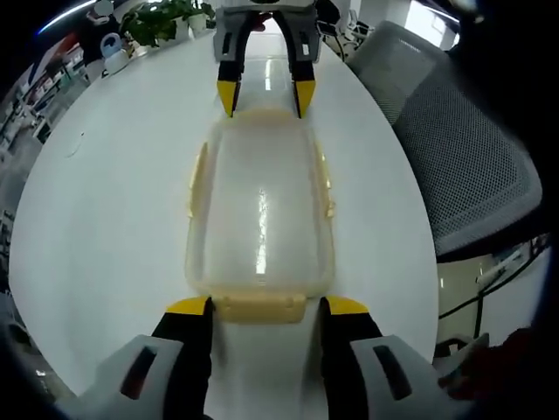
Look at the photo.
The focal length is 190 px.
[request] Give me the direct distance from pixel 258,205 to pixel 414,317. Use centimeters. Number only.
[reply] 17.4
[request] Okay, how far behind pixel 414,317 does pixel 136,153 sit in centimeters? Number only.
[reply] 6.5
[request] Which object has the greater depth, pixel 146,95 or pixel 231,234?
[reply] pixel 146,95
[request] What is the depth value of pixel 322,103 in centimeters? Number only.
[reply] 21.1
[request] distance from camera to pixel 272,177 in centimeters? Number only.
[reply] 16.0
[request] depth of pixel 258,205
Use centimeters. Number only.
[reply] 14.9
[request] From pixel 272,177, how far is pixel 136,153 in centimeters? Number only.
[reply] 17.5
